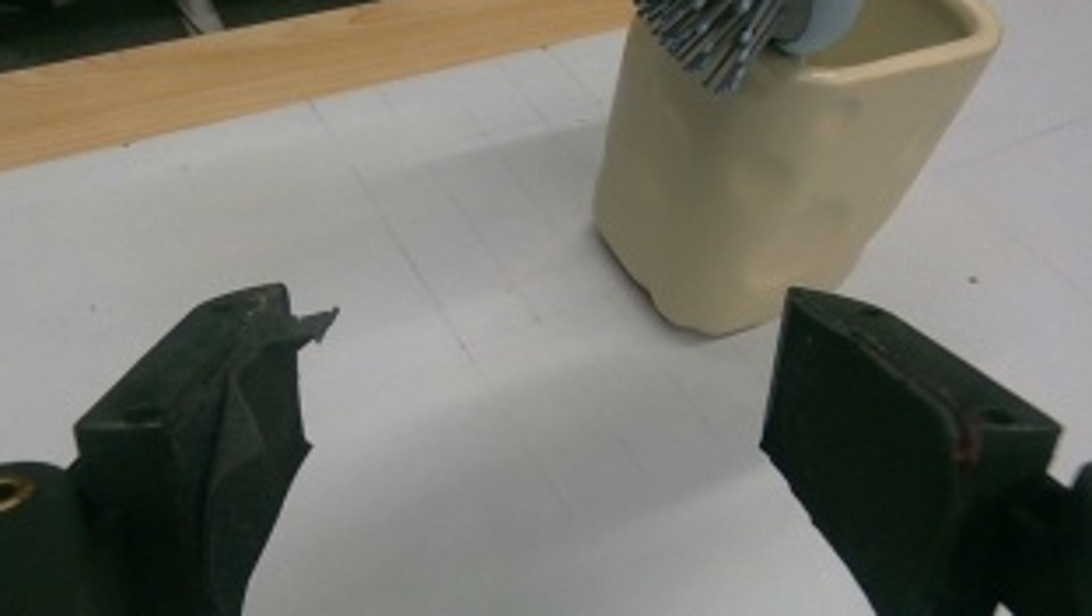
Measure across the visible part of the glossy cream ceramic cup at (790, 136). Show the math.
True span ≈ 9.8 cm
Opposite edges: (632, 35), (894, 203)
Span in pixels = √((894 − 632)² + (203 − 35)²) = 311 px
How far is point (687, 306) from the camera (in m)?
0.26
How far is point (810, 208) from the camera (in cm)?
22.1
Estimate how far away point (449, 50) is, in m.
0.40
